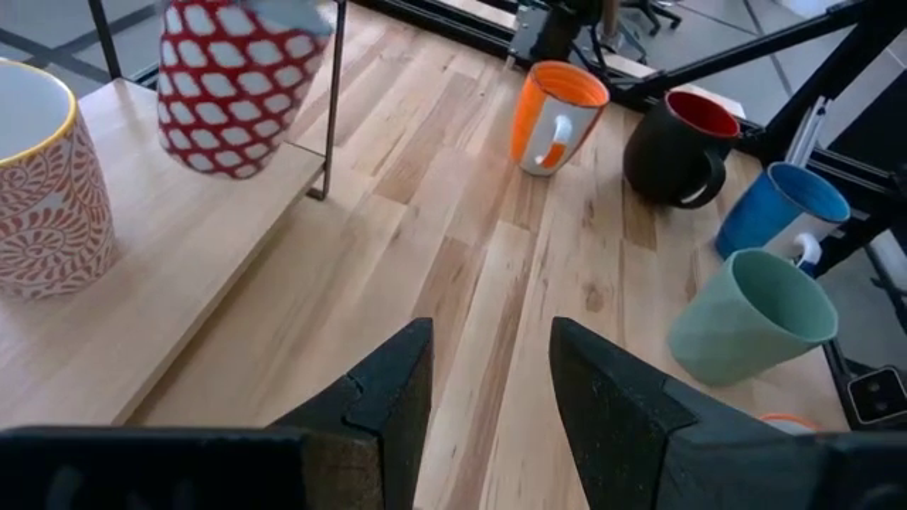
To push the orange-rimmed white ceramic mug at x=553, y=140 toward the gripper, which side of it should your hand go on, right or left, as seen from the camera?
right
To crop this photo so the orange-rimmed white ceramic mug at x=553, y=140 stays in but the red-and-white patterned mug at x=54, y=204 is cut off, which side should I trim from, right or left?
left
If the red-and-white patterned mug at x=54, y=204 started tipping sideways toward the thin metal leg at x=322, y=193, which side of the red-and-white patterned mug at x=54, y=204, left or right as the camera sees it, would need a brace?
right
